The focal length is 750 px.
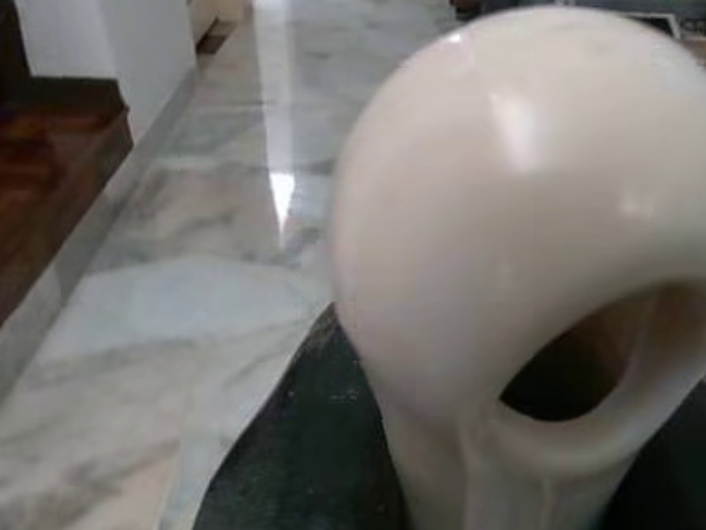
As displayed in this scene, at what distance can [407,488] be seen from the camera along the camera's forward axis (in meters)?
0.06

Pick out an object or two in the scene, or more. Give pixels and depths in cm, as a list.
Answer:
- broom handle (545, 238): 6.4 cm

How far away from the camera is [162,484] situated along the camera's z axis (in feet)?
3.53

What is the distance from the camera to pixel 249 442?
0.07 m

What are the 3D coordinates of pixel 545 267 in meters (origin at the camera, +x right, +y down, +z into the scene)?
(0.017, 0.000, 0.064)

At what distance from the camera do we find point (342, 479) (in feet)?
0.21

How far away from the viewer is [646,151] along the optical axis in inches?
2.49

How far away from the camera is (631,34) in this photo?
72 mm

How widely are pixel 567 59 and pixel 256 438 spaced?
0.04 metres

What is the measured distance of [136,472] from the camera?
1.10 meters

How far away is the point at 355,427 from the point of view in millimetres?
65

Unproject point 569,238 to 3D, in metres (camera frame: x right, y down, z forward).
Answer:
(0.019, -0.002, 0.063)
